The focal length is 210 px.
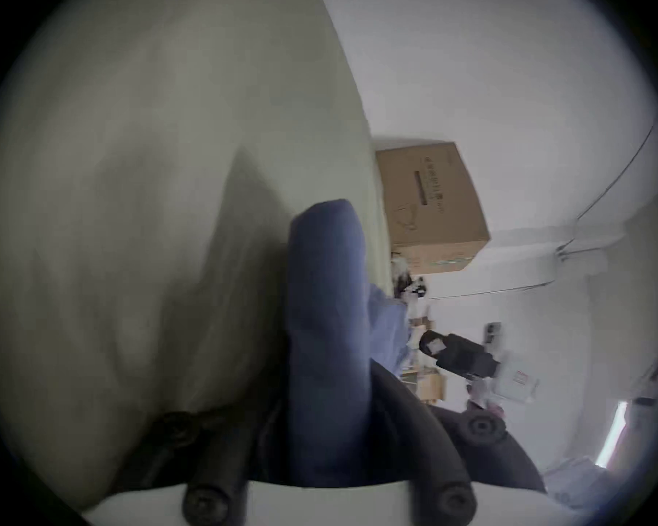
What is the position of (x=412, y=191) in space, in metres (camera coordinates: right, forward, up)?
(0.413, 0.926, 0.353)

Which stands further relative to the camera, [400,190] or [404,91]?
[400,190]

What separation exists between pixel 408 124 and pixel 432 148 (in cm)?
22.5

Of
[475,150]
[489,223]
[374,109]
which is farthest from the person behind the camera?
[489,223]

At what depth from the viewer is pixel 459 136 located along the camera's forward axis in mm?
854

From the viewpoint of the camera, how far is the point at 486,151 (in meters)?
0.902

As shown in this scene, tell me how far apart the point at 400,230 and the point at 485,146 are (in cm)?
81.0

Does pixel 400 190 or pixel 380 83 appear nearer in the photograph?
pixel 380 83

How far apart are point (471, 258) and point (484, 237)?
0.913 ft

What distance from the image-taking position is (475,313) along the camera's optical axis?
2.862 m

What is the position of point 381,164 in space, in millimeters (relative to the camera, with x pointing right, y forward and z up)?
(290, 1033, 543)

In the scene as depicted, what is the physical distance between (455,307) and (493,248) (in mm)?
1260

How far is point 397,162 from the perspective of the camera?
3.301ft

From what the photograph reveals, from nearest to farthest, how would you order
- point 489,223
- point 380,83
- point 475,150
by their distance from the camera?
point 380,83 < point 475,150 < point 489,223

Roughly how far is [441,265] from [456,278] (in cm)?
224.1

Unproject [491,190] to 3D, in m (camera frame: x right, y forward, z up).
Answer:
(1.290, 1.251, 0.570)

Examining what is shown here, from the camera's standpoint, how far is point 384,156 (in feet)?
3.420

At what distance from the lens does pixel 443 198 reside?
86.2 cm

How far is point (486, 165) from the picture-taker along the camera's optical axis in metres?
1.013

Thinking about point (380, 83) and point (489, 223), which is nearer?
point (380, 83)

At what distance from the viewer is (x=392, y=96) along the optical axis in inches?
27.14

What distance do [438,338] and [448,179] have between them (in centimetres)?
93.7

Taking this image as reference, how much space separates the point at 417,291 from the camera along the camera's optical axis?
2.895 ft
